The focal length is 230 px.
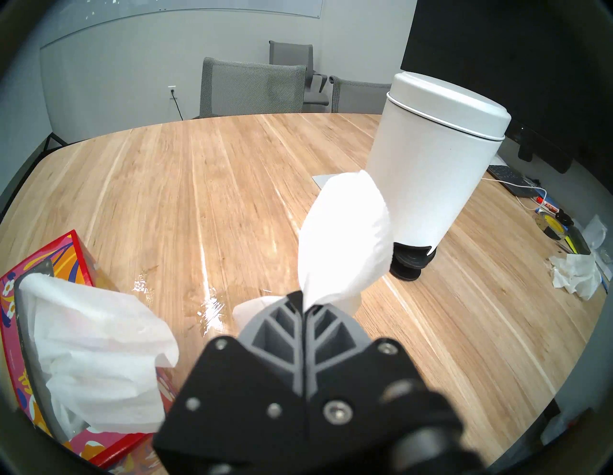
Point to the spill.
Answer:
(209, 311)

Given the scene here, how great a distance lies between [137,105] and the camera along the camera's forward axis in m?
1.981

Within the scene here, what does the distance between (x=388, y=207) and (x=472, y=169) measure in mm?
119

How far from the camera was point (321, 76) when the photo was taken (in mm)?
2177

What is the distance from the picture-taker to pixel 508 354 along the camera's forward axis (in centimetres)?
28.8

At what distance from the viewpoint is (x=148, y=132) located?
0.670 meters

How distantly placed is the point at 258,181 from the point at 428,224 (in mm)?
366

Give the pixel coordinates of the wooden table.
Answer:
(200, 172)

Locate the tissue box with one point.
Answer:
(67,258)

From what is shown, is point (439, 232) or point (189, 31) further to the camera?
point (189, 31)

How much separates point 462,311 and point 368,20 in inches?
121.89

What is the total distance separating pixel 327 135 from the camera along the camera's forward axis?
31.21 inches

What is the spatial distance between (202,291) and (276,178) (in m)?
0.323

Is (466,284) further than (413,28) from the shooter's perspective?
No

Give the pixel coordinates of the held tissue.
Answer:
[344, 239]

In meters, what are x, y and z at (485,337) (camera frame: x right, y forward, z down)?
(0.272, 0.309, 0.154)

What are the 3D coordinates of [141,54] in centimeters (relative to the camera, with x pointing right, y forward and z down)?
(-147.2, 168.6, -163.9)

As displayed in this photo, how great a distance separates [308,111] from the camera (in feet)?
7.539

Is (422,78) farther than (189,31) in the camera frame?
No

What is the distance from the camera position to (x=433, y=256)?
1.352 feet

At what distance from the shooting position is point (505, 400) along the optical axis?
23.8cm
